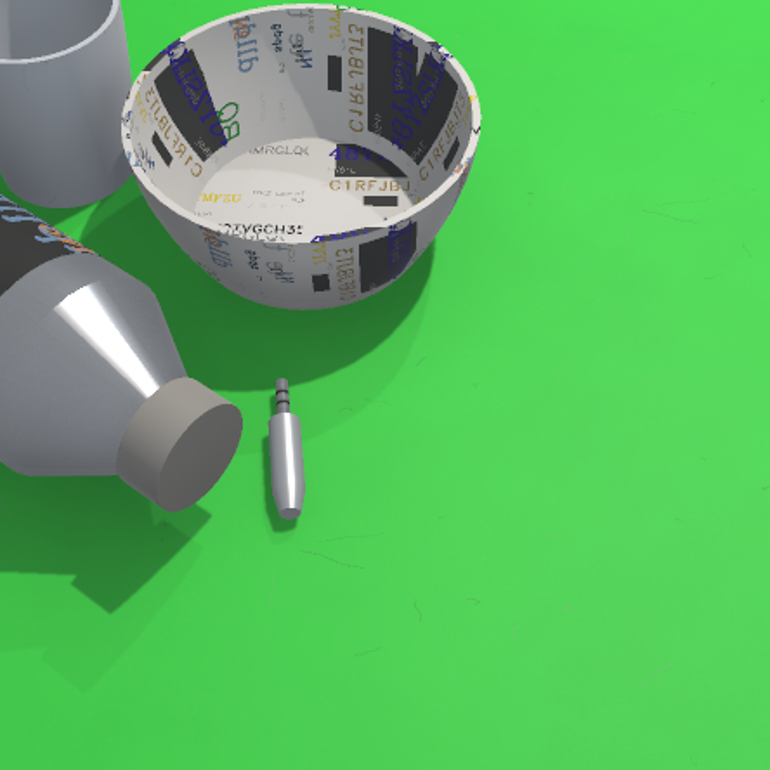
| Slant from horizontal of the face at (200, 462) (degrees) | 90 degrees |
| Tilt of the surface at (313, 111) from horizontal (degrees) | 65 degrees |
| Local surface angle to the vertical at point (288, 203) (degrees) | 90 degrees |
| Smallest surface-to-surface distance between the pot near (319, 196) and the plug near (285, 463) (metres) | 0.024 m |
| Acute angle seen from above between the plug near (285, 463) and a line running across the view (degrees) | 84 degrees |
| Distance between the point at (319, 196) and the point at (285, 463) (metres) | 0.104 m |
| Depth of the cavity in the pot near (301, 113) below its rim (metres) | 0.040 m |
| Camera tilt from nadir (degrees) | 37 degrees |
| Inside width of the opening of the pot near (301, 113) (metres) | 0.096 m |
